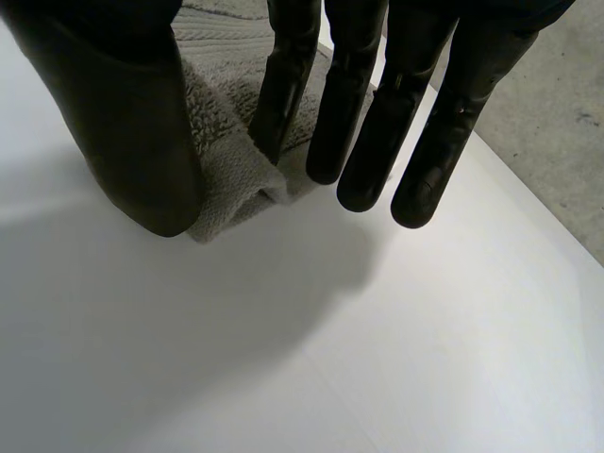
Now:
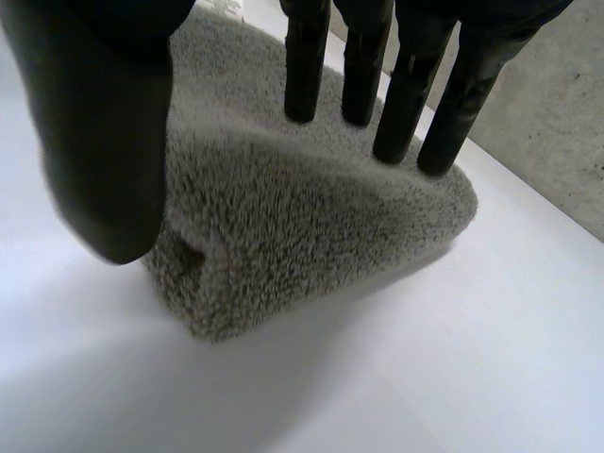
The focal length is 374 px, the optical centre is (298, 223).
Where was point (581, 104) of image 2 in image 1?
out of view
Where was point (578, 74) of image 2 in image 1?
out of view
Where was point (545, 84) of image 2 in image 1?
out of view
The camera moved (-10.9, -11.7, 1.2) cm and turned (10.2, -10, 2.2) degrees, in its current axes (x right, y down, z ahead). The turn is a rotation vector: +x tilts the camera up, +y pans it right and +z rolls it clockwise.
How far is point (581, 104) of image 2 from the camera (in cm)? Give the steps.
In image 1: out of view, so can't triangulate
Estimated depth ≈ 52.3 cm
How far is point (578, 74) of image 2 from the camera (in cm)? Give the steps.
In image 1: out of view, so can't triangulate
Estimated depth ≈ 52.0 cm
